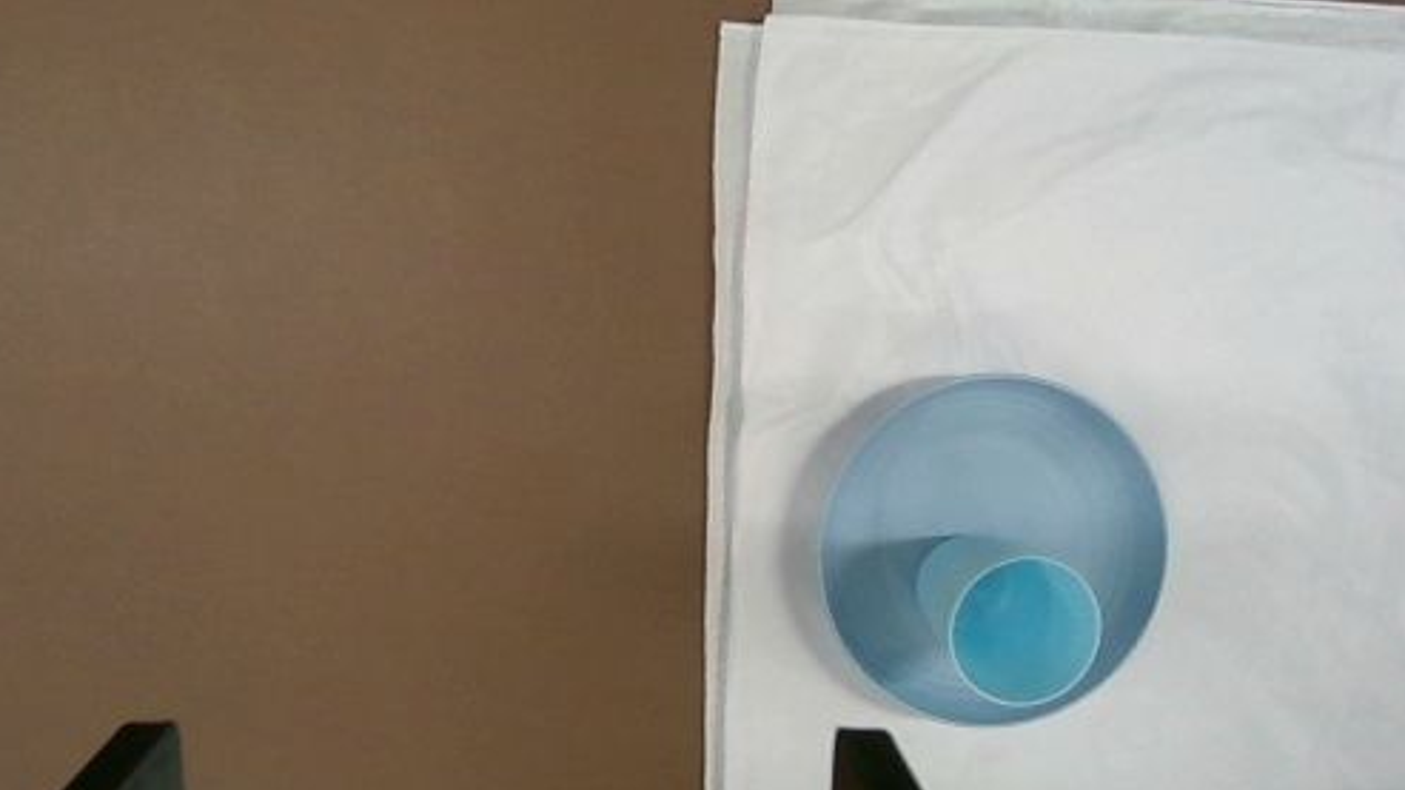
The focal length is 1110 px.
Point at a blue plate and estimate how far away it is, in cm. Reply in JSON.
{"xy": [1013, 460], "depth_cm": 62.4}
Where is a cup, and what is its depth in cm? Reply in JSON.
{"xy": [1013, 617], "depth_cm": 59.0}
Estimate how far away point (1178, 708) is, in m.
0.643
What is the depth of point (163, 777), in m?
0.145
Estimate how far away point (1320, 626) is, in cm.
64.4
